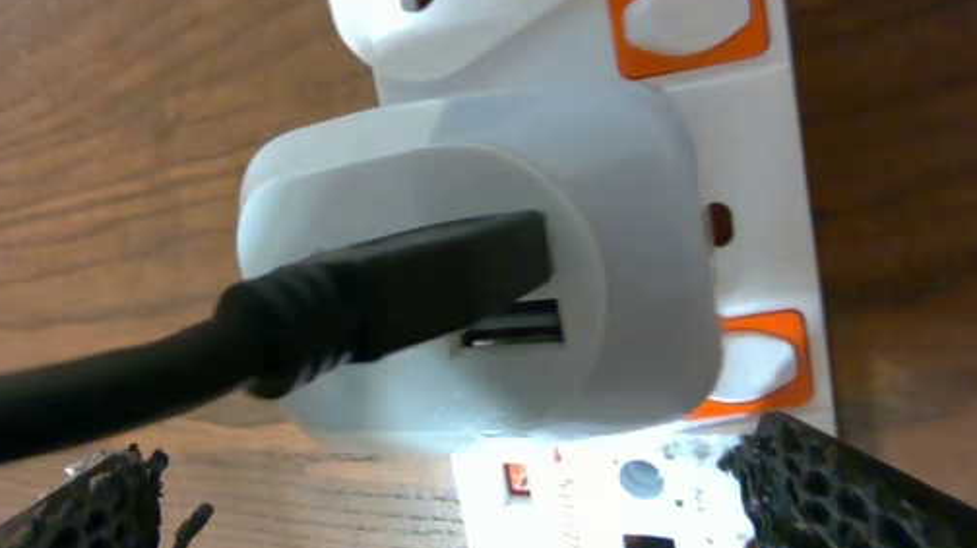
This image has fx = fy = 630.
end effector centering move for the white adapter at (x=578, y=153) = right: 2 centimetres, up: 5 centimetres
